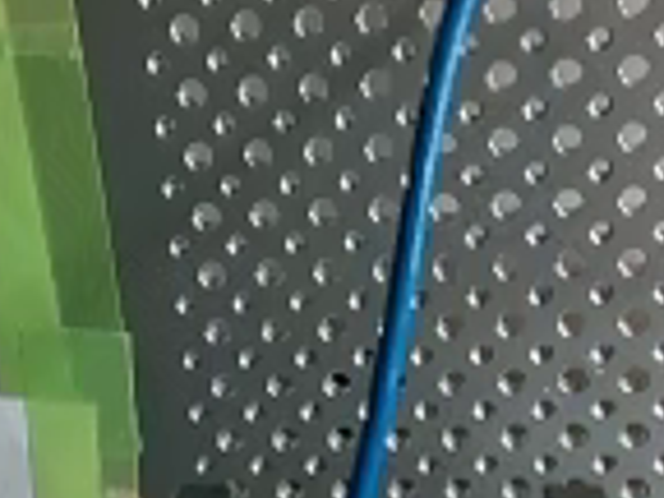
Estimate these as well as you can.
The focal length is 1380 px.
depth of the spot at pixel [541, 99]
I need it in centimeters. Roughly is fine. Return JSON.
Answer:
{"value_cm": 44}
Depth estimate for the spot at pixel [242, 454], please. I need it in centimeters. Roughly is fine. Return JSON.
Answer:
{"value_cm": 49}
Along the viewing direction, how far away is the spot at pixel [182, 269] (centimeters)? Roughly is fine. Return JSON.
Answer:
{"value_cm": 47}
What's the camera depth reading for the spot at pixel [620, 366] (centimeters)? Roughly is fine. Return JSON.
Answer:
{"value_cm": 46}
Report the depth value at the spot at pixel [546, 338]. I need it in centimeters. Roughly is fine. Return JSON.
Answer:
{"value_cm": 46}
How much is the distance from the spot at pixel [541, 99] to the spot at pixel [444, 269] (centimeters)? Roughly is fine. Return JSON.
Answer:
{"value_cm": 6}
the depth at the spot at pixel [592, 315] (centimeters)? Roughly is fine. Return JSON.
Answer:
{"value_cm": 45}
If I'm looking through this camera, how far away is the spot at pixel [444, 269] (centimeters)? Roughly is fine. Return JSON.
Answer:
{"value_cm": 46}
